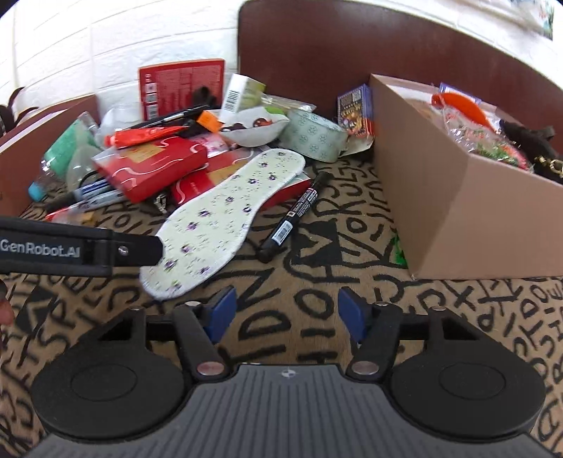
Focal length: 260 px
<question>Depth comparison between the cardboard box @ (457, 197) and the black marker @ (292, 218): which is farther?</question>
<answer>The black marker.</answer>
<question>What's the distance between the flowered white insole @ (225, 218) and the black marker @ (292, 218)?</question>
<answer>6.0 centimeters.</answer>
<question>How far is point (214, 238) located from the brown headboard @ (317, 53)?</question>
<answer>32.7 centimeters.</answer>
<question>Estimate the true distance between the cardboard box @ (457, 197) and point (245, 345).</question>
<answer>16.9 centimeters.</answer>
